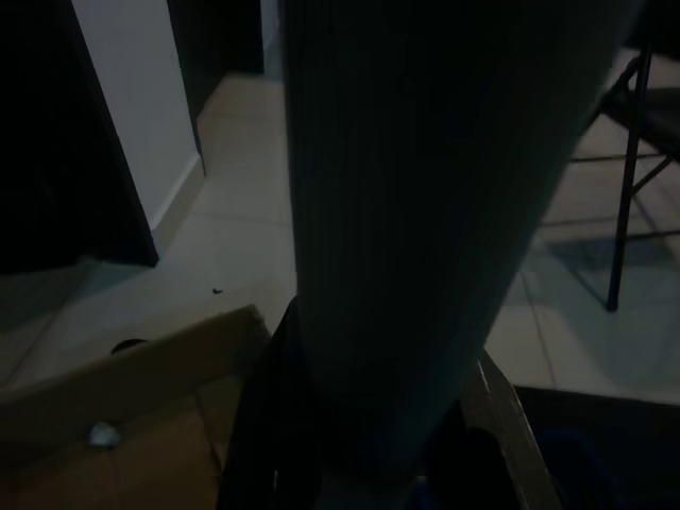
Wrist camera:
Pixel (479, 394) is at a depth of 7 cm.
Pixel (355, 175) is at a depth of 5 cm.
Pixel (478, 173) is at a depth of 5 cm.
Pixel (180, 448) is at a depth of 73 cm.
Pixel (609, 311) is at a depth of 101 cm.
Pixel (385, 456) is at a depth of 7 cm.
